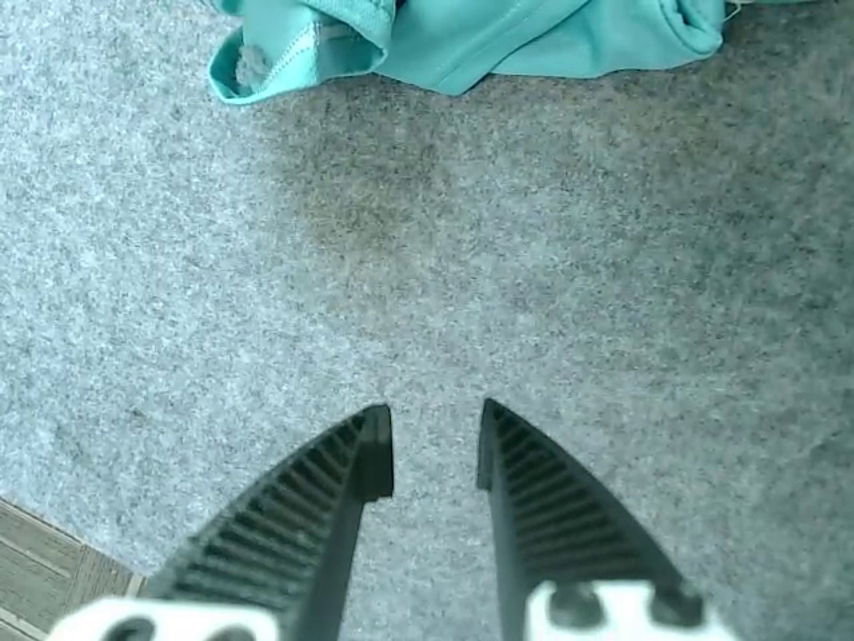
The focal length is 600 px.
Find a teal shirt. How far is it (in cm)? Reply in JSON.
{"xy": [467, 40], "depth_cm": 22.6}
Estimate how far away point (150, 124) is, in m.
0.283
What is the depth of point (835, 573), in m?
0.240
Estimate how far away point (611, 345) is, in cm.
25.0
